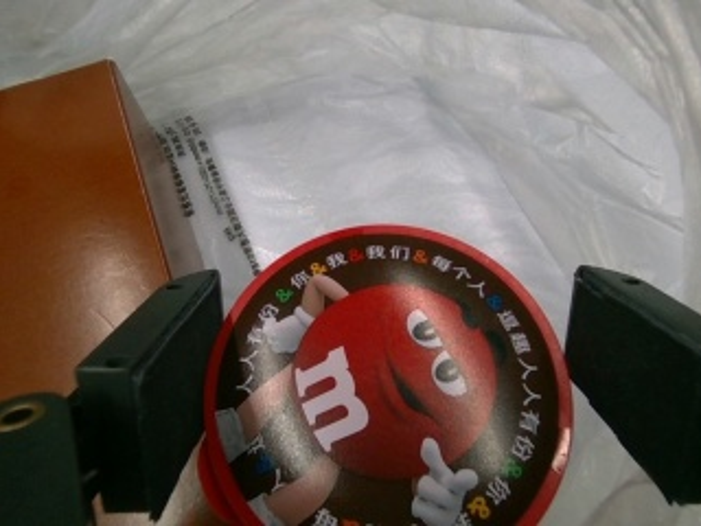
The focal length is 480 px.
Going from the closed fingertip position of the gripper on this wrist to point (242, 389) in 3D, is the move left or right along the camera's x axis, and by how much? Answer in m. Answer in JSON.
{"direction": "left", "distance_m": 0.026}

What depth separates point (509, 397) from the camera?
0.069 metres

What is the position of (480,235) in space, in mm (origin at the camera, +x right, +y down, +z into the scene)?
(50, -11, 182)

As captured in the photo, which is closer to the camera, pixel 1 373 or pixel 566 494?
pixel 1 373

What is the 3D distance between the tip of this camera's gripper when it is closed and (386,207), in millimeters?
82

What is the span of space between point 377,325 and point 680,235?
6.46 inches

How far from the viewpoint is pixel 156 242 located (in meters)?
0.119

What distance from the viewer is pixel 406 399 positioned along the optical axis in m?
0.069

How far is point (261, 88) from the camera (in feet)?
0.660

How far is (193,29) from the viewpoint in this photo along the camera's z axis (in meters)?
0.169

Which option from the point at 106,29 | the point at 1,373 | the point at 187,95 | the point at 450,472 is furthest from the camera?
the point at 187,95

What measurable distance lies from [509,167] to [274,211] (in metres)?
0.098

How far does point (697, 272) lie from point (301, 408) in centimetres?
17.2

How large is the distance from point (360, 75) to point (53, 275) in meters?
0.146

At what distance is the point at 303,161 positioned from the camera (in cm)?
20.0

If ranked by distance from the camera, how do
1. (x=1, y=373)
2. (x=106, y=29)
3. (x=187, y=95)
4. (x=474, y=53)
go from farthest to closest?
1. (x=474, y=53)
2. (x=187, y=95)
3. (x=106, y=29)
4. (x=1, y=373)

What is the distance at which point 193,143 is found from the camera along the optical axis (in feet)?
0.670

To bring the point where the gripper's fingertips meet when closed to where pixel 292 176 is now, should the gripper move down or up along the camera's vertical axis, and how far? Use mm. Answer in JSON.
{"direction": "up", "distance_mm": 42}

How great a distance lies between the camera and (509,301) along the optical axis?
0.075m

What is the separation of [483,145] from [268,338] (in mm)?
157

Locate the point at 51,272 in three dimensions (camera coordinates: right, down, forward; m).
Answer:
(-0.073, 0.002, 0.116)

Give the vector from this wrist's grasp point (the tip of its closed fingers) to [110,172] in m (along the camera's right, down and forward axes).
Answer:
(-0.075, -0.031, 0.017)

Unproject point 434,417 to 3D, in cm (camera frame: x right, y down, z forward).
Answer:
(1.2, 2.2, 6.8)

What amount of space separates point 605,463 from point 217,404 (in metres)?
0.126

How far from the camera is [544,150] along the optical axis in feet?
0.657

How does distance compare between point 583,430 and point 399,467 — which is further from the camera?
point 583,430

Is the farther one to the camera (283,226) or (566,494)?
(283,226)
